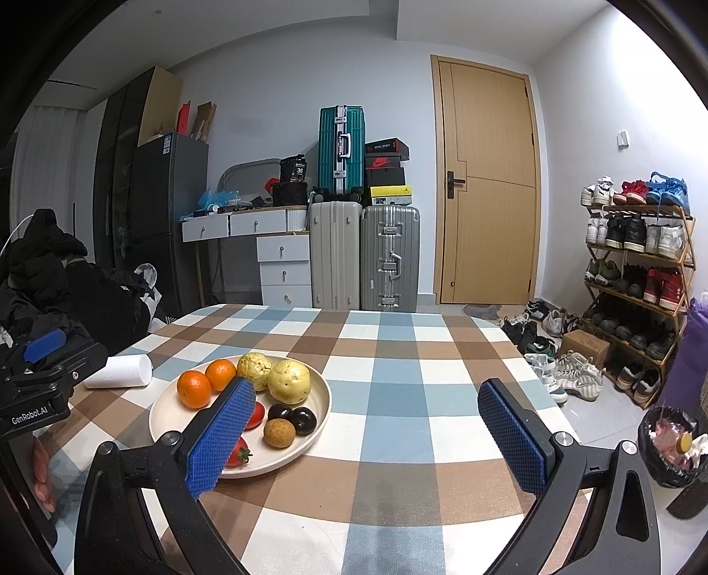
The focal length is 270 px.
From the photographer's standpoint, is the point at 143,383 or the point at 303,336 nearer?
the point at 143,383

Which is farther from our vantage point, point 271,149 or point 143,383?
point 271,149

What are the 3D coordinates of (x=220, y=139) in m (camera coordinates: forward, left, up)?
(1.914, 1.367, 1.560)

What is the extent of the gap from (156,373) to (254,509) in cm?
29.1

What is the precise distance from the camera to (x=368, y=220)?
1610mm

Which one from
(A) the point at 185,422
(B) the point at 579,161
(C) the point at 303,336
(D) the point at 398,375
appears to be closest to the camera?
(A) the point at 185,422

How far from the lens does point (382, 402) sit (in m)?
0.30

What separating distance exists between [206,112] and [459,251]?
2710 mm

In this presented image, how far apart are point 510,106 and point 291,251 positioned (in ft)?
7.97

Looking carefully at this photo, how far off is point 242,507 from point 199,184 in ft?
7.94

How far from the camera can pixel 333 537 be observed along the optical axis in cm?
13.9

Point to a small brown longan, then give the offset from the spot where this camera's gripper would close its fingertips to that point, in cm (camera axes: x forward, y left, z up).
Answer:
(279, 434), offset (8.5, 7.9, -7.7)

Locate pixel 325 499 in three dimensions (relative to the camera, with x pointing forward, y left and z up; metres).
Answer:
(0.173, 0.033, -0.152)

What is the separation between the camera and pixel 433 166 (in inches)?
79.35

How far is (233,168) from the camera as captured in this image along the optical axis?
191.8 centimetres

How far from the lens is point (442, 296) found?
7.533ft

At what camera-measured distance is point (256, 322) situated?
1.775ft

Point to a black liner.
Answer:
(673, 447)

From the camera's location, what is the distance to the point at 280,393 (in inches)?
10.28

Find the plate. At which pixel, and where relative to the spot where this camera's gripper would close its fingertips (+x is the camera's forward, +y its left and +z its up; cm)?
(173, 425), offset (8.6, 20.8, -9.0)
